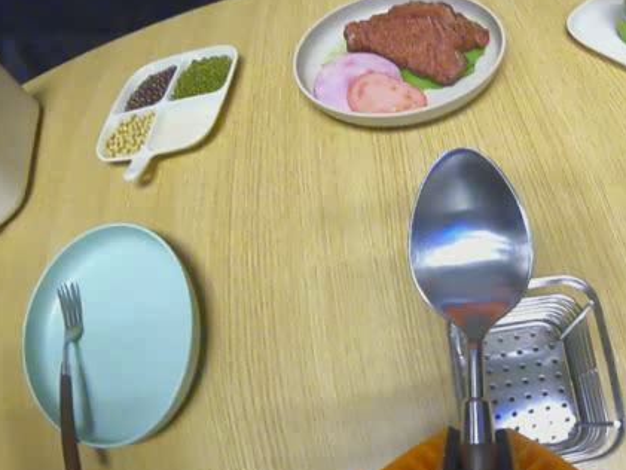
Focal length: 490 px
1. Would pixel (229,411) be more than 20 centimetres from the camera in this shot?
Yes.
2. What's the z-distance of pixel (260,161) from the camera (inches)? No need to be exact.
17
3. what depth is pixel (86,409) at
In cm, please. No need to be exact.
37
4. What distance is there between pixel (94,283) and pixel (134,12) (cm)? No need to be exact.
50
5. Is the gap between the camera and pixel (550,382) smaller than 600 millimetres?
Yes.
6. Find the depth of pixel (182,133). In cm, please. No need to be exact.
48
